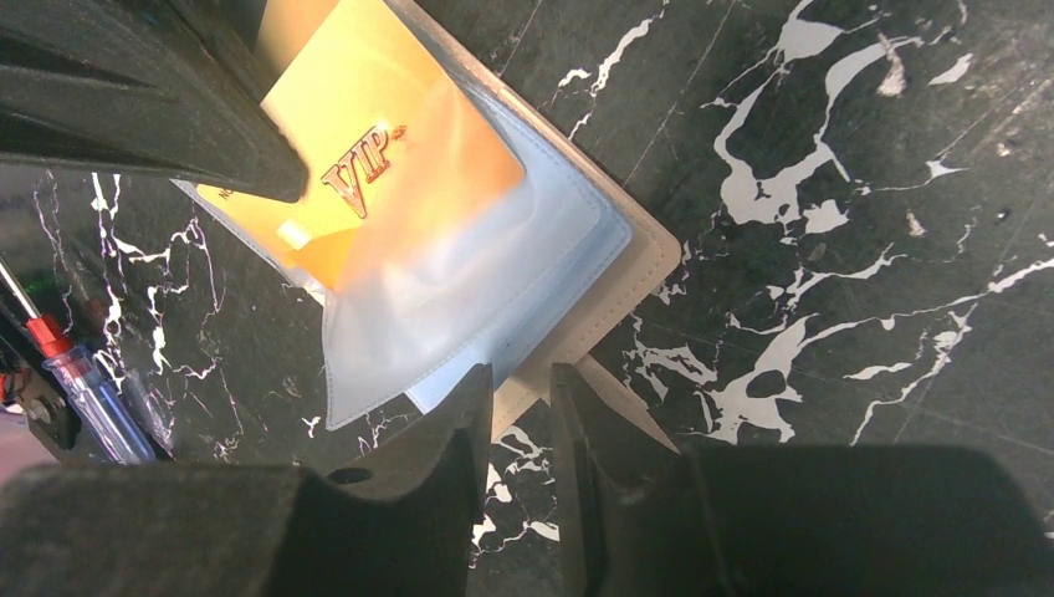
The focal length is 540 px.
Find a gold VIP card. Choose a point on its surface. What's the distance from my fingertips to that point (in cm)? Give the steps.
Where the fingertips would meet: pixel (499, 368), depth: about 14.9 cm
Gold VIP card: pixel (393, 139), depth: about 13.8 cm
Forward = object depth - fingertip depth = 13.8 - 14.9 = -1.1 cm
Right of the fingertips: about -2.7 cm
Down from the fingertips: about -6.0 cm
Total distance = sqrt(forward^2 + right^2 + down^2) = sqrt((-1.1)^2 + (-2.7)^2 + (-6.0)^2) = 6.7 cm
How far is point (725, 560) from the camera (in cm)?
4.3
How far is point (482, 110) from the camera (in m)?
0.132
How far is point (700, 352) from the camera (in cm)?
13.2
